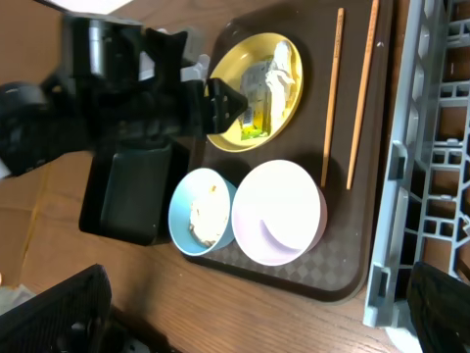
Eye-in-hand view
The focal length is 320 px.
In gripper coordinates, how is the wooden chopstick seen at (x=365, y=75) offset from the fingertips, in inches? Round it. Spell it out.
Five inches to the right, one inch up and twelve inches forward.
